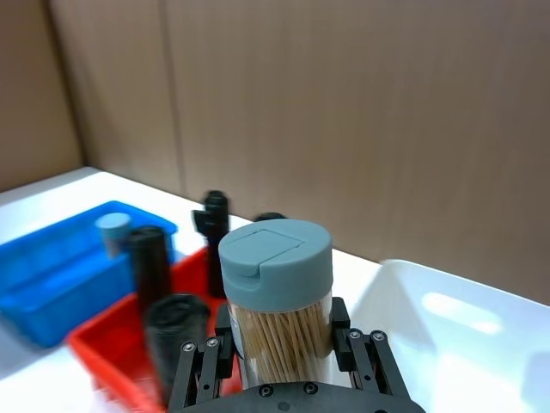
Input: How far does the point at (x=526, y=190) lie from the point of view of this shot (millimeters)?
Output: 435 mm.
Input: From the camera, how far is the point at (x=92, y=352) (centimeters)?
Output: 33 cm.
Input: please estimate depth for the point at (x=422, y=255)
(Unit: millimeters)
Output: 546 mm.
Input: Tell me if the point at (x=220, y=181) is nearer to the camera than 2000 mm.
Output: Yes.
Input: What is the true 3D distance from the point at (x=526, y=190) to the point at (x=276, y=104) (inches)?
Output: 15 in.
